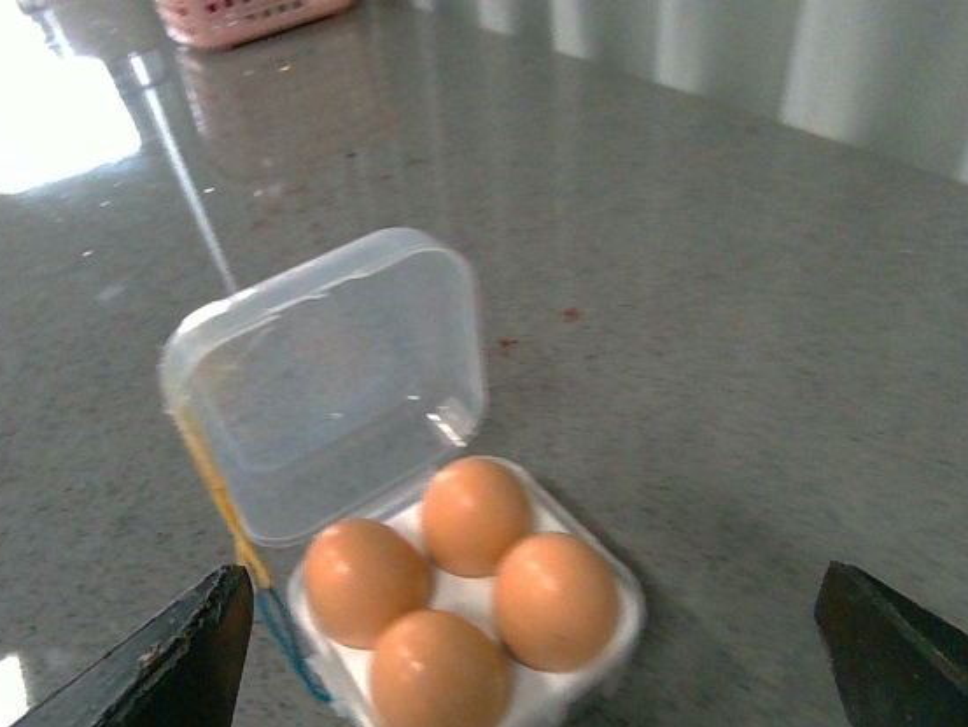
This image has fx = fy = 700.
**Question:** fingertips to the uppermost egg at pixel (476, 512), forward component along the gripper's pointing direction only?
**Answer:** 12.1 cm.

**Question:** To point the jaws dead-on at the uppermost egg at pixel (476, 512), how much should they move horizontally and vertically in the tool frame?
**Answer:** 0.4 cm left and 7.8 cm down.

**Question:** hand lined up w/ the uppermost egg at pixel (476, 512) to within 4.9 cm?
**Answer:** No.

